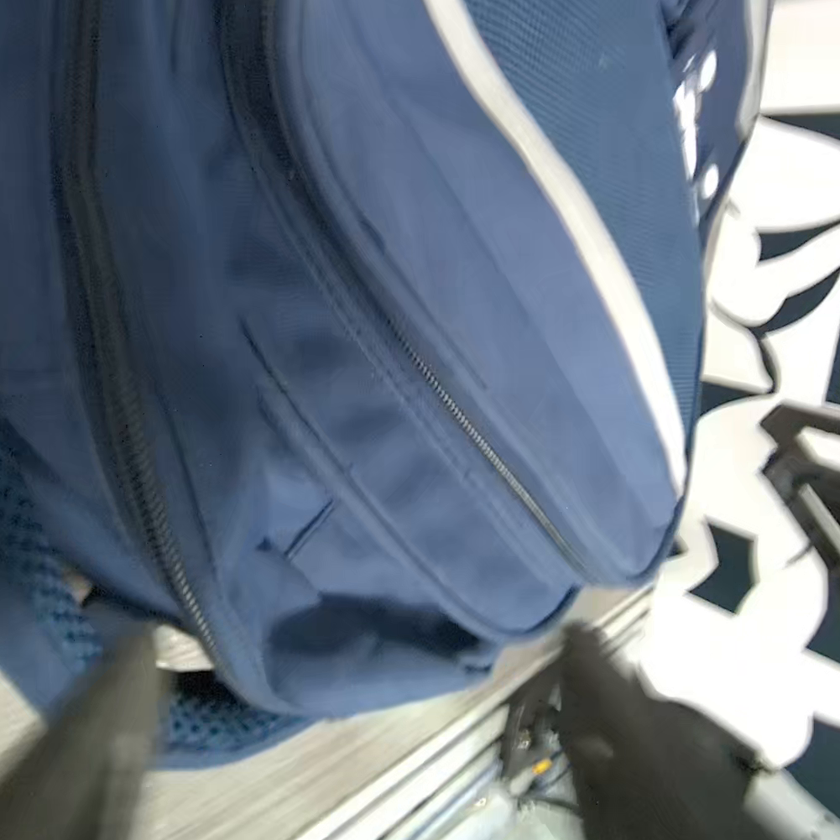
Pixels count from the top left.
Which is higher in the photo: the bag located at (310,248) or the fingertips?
the bag located at (310,248)

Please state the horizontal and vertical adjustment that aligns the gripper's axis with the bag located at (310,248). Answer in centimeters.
left 0.5 cm, then up 5.6 cm

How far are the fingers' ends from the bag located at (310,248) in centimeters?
roughly 6.7 cm

